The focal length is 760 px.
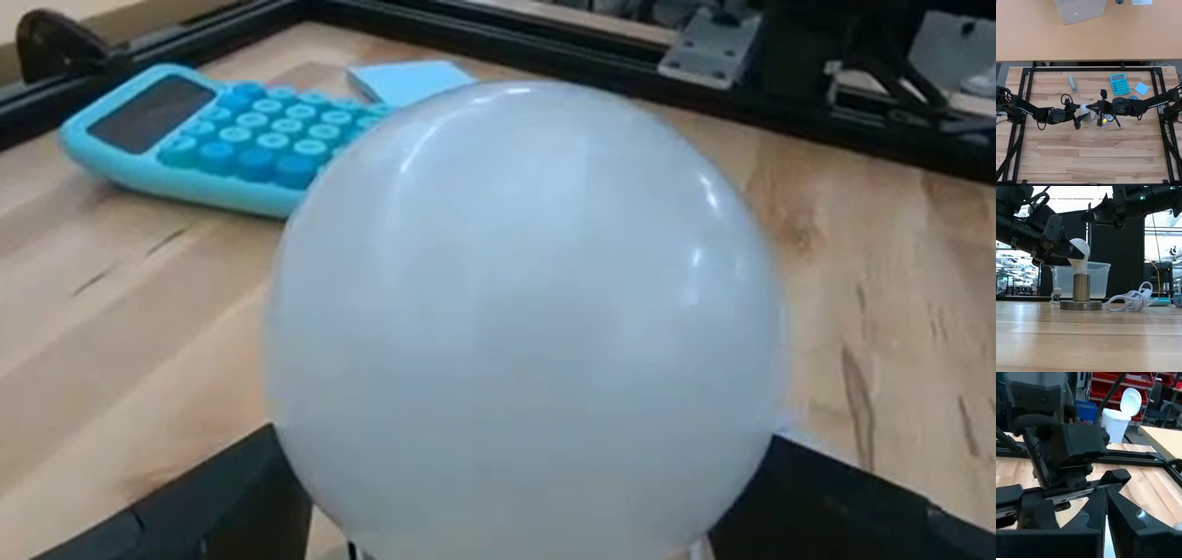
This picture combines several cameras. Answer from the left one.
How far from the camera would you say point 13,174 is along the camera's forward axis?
1.205ft

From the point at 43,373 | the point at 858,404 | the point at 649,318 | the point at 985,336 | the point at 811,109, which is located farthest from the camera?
the point at 811,109

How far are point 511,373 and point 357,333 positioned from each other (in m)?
0.016

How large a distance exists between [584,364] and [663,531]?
2.1 cm

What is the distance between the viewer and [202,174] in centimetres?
35.0

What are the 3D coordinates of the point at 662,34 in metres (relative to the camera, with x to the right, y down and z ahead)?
(0.134, -0.202, 0.647)

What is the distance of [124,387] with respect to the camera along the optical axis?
256 mm

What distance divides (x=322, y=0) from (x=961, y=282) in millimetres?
495

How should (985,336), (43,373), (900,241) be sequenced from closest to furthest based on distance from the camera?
(43,373) → (985,336) → (900,241)

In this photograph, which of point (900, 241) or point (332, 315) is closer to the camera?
point (332, 315)

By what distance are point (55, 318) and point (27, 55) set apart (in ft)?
0.844

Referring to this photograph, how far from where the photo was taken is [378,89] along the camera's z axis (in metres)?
0.494

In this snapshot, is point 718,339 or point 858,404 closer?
point 718,339

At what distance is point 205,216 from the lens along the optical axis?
1.163 ft

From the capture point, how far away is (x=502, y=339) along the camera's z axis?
7.1 centimetres

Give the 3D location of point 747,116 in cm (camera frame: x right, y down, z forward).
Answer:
(16.6, -11.0, 53.1)

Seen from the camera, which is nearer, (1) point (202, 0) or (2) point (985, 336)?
(2) point (985, 336)

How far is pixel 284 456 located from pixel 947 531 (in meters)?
0.068

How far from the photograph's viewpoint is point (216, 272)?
12.54 inches

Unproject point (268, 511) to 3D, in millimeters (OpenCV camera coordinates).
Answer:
(-25, 25, 80)

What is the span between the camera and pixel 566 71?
0.570 m

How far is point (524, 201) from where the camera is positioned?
7.5cm

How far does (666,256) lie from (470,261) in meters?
0.019
